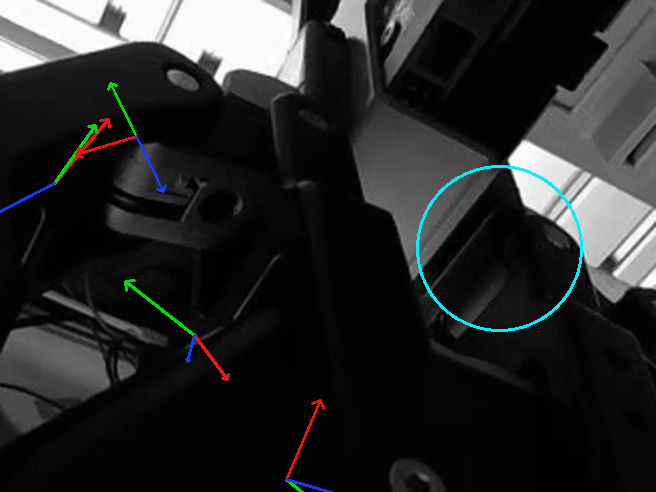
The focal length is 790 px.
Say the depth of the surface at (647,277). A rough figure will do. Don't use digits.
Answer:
Thirty-six centimetres.
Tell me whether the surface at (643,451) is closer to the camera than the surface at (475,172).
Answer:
Yes.
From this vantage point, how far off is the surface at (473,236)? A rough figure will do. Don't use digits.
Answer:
Fourteen centimetres.
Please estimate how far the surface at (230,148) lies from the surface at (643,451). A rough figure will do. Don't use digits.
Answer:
Six centimetres.
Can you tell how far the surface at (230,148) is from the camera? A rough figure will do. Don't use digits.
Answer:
Eleven centimetres.
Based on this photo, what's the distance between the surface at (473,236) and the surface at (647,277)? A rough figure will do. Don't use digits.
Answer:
Twenty-six centimetres.
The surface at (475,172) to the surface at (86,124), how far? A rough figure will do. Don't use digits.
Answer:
Seven centimetres.
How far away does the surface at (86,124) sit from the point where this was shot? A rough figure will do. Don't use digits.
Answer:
Nine centimetres.
